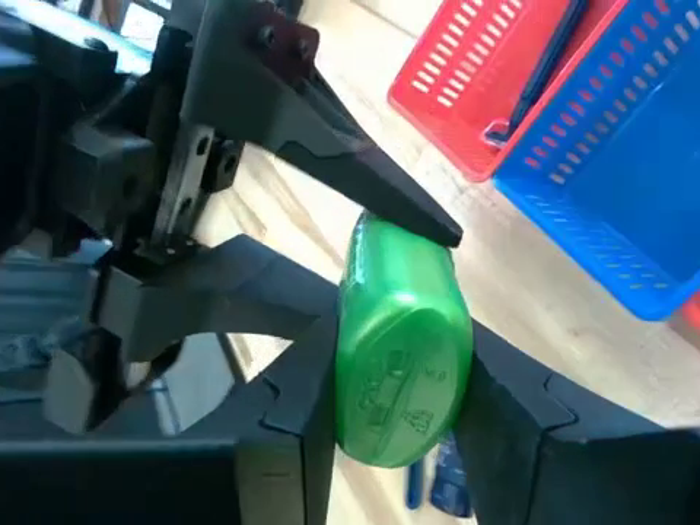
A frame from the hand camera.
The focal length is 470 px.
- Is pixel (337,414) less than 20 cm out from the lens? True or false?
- True
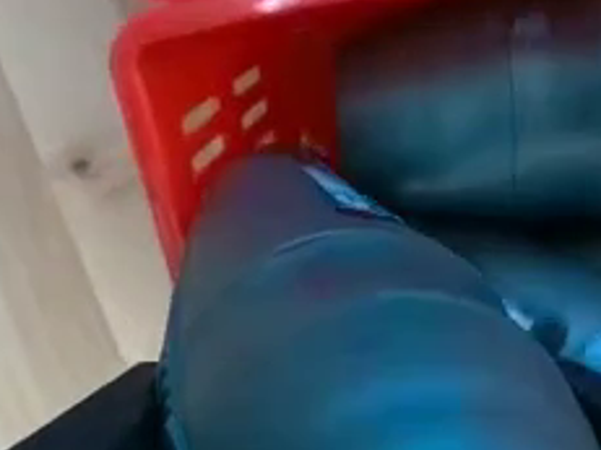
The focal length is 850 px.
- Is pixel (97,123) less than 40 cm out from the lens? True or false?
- True
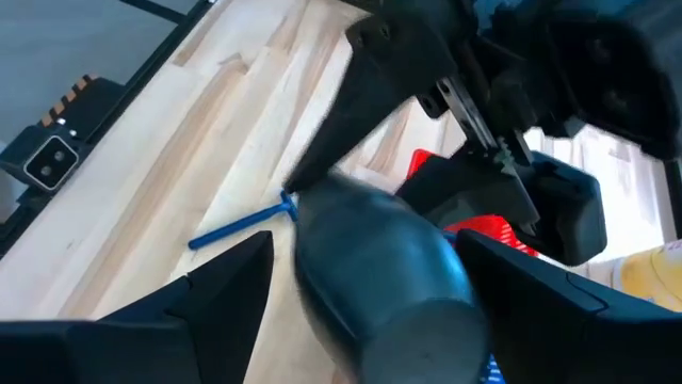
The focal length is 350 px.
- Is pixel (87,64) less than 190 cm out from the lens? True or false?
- True
